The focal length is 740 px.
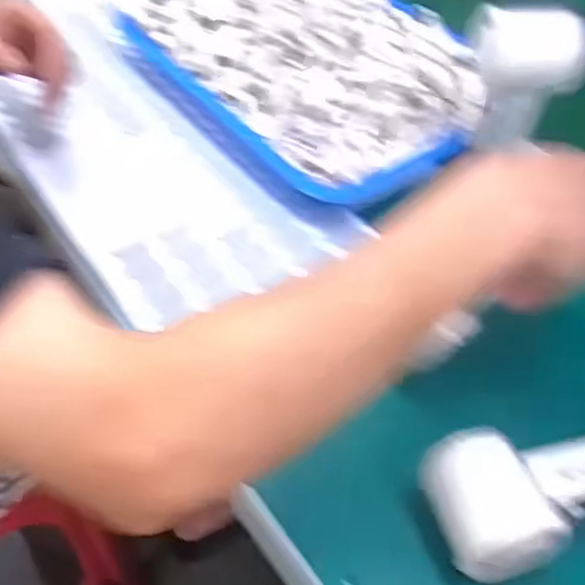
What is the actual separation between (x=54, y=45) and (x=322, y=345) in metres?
0.341

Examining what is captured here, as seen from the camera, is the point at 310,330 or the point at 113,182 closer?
the point at 310,330

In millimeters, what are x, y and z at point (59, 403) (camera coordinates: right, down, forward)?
(-98, 47, 304)

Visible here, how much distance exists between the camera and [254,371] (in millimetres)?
332

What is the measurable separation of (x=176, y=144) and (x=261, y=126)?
74 mm

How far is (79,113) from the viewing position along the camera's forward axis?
63.6 cm

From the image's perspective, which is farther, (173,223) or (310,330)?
(173,223)

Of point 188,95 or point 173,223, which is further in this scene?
point 188,95

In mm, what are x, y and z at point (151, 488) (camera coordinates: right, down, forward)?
(-61, 84, 316)

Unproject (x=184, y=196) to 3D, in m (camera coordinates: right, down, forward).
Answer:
(-0.088, -0.078, 0.591)

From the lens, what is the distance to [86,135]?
622mm

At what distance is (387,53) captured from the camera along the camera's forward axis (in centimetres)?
65.5

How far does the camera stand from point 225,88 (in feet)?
2.104

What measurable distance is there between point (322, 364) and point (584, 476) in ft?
0.583

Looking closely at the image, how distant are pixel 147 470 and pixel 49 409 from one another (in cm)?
4.9

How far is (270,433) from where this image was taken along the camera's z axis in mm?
333

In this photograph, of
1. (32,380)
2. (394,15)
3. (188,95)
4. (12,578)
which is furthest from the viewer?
(12,578)

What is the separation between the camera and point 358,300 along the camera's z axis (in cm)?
34.2

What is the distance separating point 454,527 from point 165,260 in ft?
0.903

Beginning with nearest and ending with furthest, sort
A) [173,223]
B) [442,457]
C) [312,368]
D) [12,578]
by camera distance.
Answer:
[312,368]
[442,457]
[173,223]
[12,578]

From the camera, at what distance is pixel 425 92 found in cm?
64.0

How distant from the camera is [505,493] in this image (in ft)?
1.309

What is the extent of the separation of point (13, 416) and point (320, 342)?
0.447 ft
